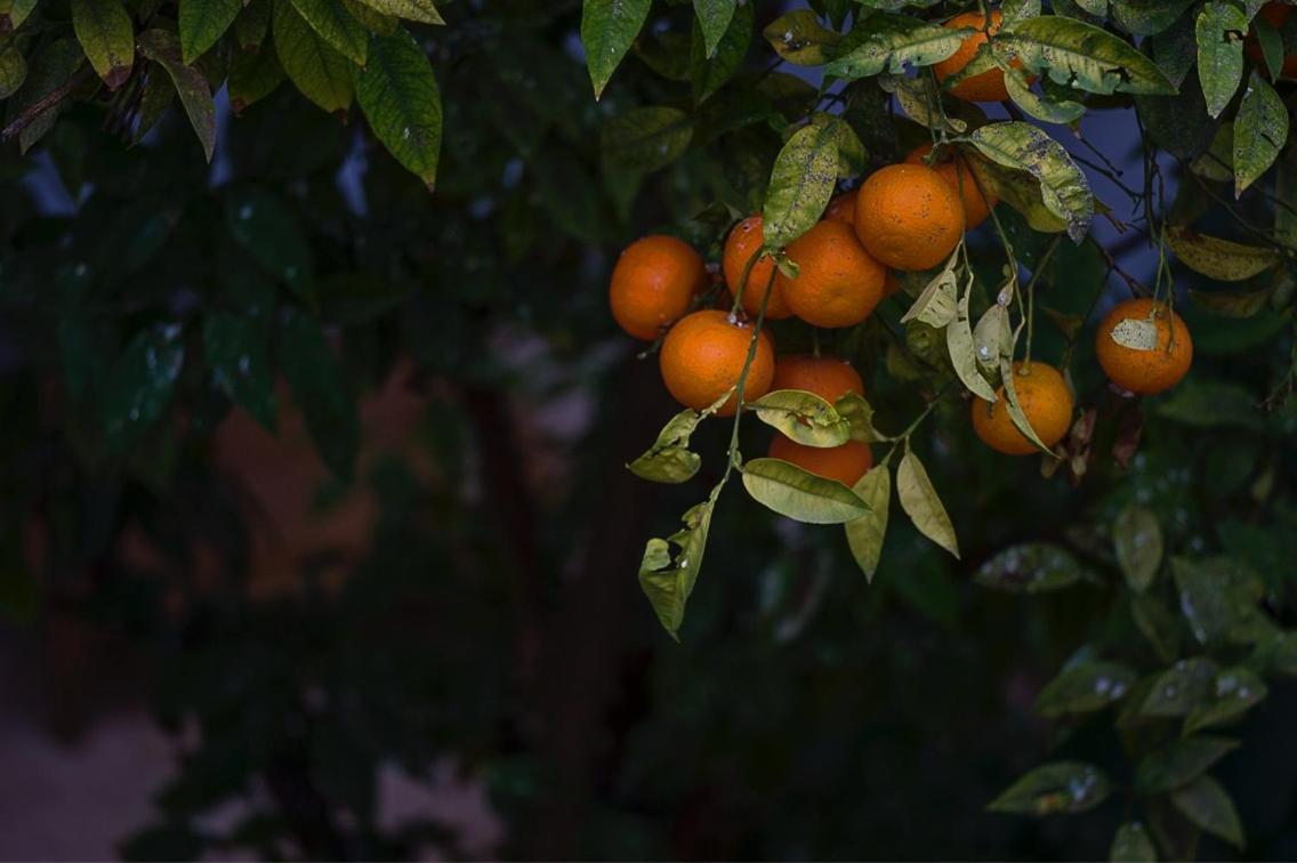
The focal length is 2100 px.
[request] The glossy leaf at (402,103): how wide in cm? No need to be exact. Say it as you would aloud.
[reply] five centimetres
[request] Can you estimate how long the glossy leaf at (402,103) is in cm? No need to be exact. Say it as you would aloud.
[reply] ten centimetres
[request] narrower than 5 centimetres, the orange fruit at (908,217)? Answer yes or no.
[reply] no
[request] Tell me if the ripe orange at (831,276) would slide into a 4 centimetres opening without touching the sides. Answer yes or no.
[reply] no
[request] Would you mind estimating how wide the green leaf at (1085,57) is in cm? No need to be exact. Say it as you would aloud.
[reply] four centimetres
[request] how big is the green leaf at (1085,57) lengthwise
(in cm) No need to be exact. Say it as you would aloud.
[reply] eleven centimetres
